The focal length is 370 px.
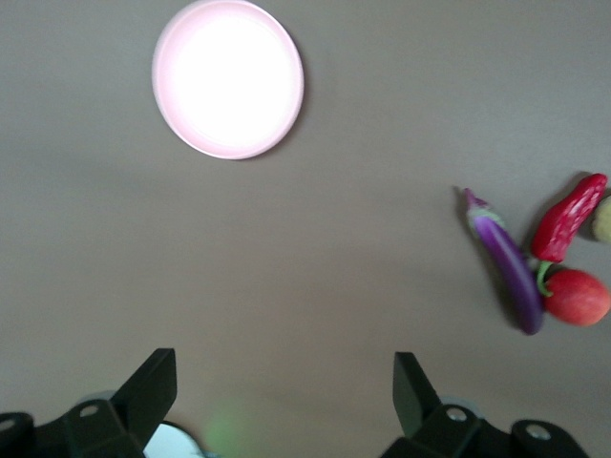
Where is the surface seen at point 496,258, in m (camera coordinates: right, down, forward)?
(0.263, 0.035, 0.514)

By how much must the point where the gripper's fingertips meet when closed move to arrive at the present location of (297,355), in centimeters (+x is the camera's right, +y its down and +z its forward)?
(-0.8, 14.0, 44.7)

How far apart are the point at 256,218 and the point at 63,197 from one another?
0.307 m

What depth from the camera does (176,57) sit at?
0.494 m

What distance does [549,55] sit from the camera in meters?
0.468

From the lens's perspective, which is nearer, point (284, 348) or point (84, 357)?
point (284, 348)

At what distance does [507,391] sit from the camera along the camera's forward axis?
0.598 metres

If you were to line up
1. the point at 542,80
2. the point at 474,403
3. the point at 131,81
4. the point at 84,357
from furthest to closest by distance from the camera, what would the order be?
the point at 84,357
the point at 474,403
the point at 131,81
the point at 542,80

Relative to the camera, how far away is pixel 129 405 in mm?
114

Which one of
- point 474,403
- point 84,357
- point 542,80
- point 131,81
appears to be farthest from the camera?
point 84,357

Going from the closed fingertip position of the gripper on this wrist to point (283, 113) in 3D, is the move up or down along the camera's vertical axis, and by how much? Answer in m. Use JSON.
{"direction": "up", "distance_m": 0.223}

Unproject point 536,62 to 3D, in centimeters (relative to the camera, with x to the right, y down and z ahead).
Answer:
(29.3, -22.0, 47.2)

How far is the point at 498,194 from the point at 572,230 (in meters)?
0.103

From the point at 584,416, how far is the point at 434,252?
38.2cm

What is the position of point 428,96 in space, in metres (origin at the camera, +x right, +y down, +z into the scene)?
(0.160, -0.182, 0.492)

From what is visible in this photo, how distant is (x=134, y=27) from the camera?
49.9 cm

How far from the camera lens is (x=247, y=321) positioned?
60.2cm

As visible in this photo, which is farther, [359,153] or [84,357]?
[84,357]

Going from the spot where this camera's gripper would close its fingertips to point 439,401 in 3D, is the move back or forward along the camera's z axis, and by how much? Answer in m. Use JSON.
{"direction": "back", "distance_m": 0.049}

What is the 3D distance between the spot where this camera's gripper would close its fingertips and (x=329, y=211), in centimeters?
39.2

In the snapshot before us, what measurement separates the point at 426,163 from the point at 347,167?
4.29 inches

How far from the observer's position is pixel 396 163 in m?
0.518

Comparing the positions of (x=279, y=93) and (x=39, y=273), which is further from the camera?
(x=39, y=273)

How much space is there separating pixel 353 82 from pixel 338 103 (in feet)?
0.110

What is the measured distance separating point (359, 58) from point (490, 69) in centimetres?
17.0

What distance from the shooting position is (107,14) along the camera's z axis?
498 millimetres

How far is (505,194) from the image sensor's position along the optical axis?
51.9 cm
